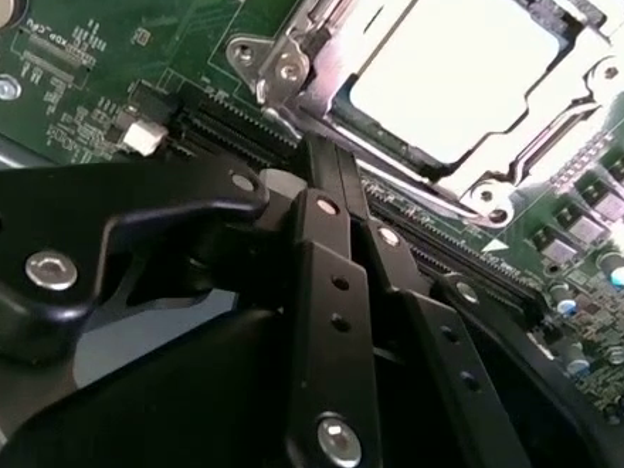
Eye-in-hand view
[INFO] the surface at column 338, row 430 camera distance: 6.6 cm
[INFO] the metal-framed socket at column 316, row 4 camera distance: 13.7 cm
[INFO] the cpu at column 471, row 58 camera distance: 14.3 cm
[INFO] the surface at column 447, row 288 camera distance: 11.9 cm
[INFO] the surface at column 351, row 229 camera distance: 12.5 cm
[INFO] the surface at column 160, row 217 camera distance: 9.2 cm
